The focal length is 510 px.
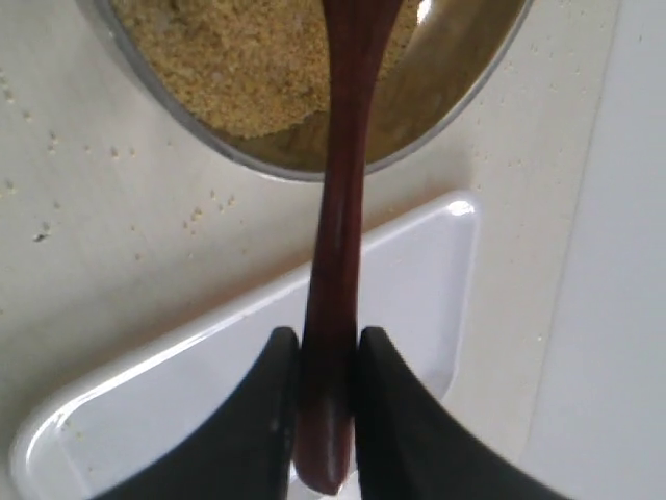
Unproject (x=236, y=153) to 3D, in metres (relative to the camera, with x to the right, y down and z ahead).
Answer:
(-0.022, -0.017, 0.117)

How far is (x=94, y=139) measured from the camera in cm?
16.1

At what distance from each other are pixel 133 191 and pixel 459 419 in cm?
38.7

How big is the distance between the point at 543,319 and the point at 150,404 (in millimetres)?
386

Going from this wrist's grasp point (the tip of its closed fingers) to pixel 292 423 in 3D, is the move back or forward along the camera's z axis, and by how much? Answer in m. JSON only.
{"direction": "back", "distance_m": 0.025}

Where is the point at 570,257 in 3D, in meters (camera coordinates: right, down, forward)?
(0.214, 0.026, 0.460)

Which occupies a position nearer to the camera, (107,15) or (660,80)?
(107,15)

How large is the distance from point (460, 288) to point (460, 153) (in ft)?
0.340

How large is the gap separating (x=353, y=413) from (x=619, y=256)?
1.275ft

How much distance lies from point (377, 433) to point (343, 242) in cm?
3.9

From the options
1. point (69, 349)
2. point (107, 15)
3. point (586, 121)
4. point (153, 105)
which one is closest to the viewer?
point (107, 15)

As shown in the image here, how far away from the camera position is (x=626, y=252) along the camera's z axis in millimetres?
413

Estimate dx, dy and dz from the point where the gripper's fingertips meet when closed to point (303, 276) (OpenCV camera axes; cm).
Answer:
(-1.2, -1.0, 11.6)

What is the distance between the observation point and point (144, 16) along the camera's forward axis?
0.345ft

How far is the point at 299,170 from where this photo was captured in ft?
0.430

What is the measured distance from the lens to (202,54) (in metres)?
0.119

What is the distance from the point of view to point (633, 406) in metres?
0.481

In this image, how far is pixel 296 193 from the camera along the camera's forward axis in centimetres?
22.3

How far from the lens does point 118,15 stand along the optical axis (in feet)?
0.298

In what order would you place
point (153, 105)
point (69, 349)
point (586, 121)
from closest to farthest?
1. point (153, 105)
2. point (69, 349)
3. point (586, 121)

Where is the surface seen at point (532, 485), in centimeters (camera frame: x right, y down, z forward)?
(2.4, 3.1, 6.2)

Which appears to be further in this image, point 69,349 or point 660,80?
point 660,80

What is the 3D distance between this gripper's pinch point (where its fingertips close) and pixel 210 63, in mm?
76

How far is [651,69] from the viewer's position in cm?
33.5

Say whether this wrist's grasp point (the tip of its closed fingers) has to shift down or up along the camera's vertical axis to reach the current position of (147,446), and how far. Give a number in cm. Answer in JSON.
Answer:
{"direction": "down", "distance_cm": 6.6}

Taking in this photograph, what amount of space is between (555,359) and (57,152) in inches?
20.83

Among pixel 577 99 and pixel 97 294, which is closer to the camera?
pixel 97 294
